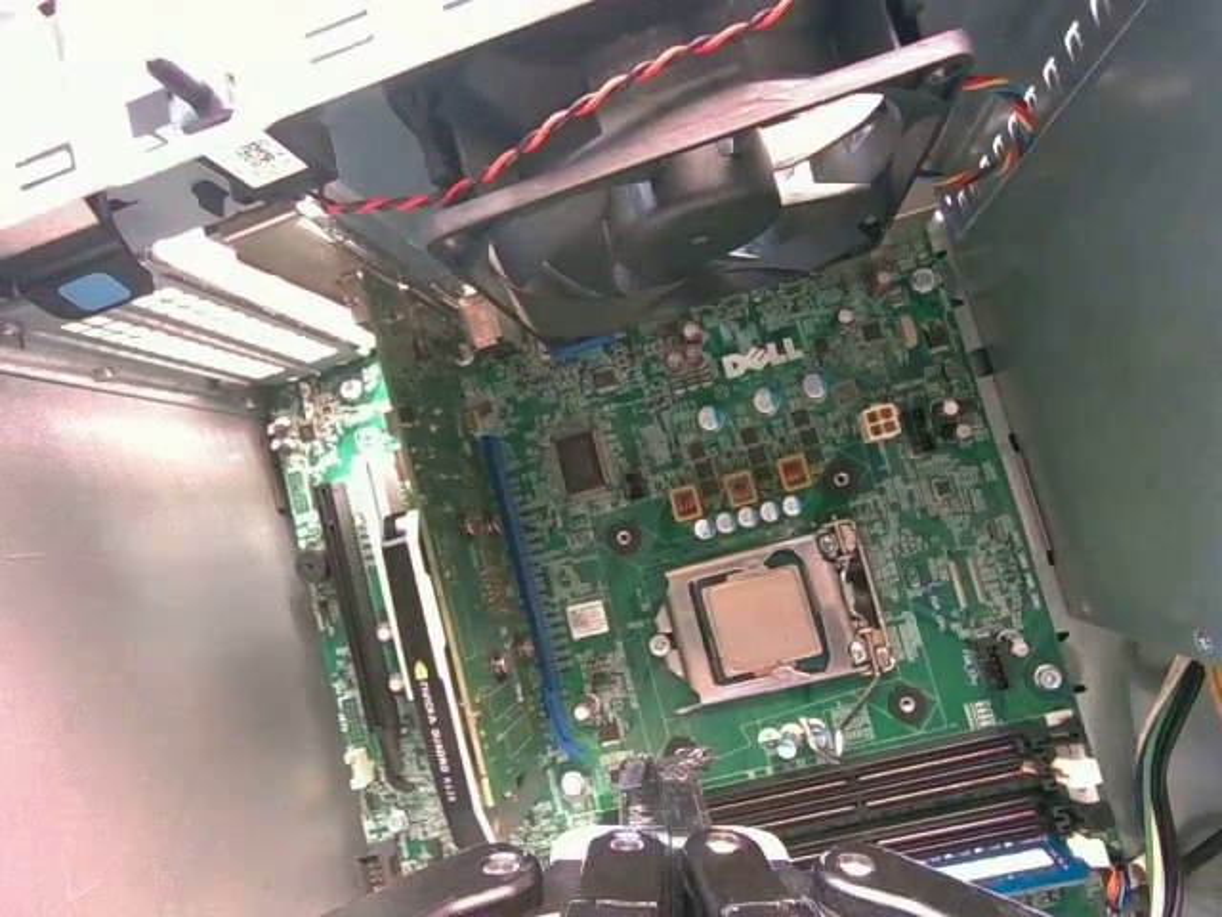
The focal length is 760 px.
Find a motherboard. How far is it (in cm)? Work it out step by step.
Position in the image: (722, 526)
Opposite edges: (318, 619), (1036, 574)
Apparent size = √((1036 − 318)² + (619 − 574)²) = 719 px
Actual size ≈ 24.6 cm
Distance from the camera = focal length × actual size / apparent size = 760 × 24.6 / 719 = 26.0 cm
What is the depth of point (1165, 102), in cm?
13.3
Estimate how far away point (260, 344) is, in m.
0.244
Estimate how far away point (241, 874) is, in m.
0.219
